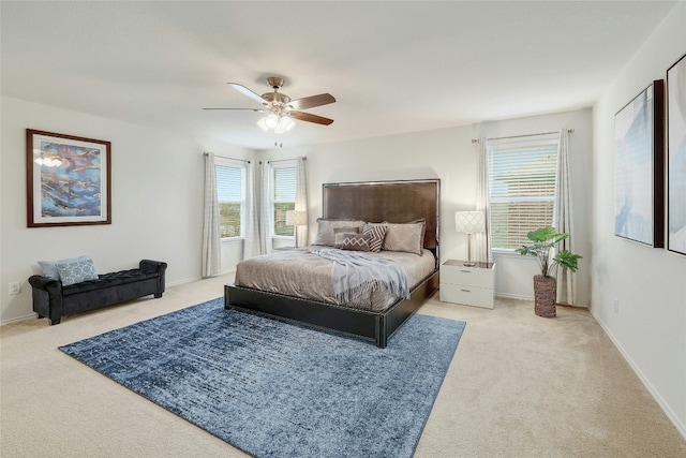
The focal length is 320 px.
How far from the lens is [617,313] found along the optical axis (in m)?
3.07

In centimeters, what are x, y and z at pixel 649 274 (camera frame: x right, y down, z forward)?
(231, 34, 242)

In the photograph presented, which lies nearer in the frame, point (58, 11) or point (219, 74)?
point (58, 11)

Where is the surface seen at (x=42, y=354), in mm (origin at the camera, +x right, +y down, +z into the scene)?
(-2713, 1132, 2893)

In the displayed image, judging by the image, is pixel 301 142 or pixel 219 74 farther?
pixel 301 142

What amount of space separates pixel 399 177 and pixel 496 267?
6.78 feet

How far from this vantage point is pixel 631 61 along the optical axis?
2.76m

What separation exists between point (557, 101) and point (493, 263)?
7.10 ft

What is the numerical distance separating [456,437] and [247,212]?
5.82 meters

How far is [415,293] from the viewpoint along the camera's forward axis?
12.7ft

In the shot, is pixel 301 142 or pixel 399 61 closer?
pixel 399 61

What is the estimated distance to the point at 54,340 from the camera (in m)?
3.20

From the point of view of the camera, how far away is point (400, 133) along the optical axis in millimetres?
5359

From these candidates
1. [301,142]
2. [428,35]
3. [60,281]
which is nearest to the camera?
[428,35]

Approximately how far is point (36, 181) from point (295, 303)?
3.50m

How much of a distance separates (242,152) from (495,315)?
551 cm

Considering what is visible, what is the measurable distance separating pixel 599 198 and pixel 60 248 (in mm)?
6688

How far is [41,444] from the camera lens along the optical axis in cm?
181

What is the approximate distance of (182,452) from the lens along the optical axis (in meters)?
1.75

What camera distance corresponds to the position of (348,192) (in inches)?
229

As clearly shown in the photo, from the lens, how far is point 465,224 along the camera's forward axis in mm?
4422

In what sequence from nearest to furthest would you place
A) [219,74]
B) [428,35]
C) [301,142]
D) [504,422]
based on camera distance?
[504,422], [428,35], [219,74], [301,142]

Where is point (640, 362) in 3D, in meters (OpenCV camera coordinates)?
(2.32, 1.04, 2.50)
